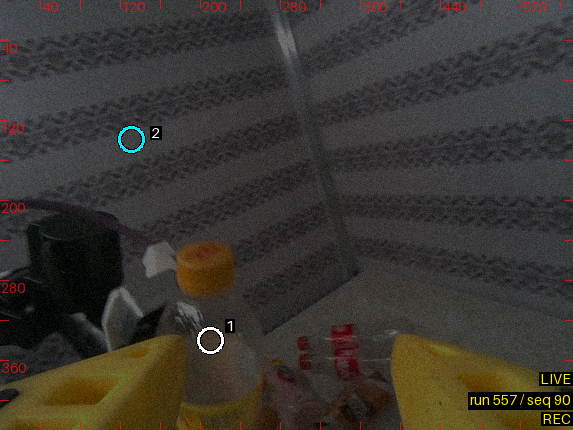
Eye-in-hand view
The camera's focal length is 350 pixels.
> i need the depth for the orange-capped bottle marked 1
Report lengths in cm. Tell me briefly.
Depth: 19.6 cm.
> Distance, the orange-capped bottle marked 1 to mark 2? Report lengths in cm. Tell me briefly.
Roughly 68.2 cm.
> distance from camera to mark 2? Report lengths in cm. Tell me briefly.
Estimated at 76.1 cm.
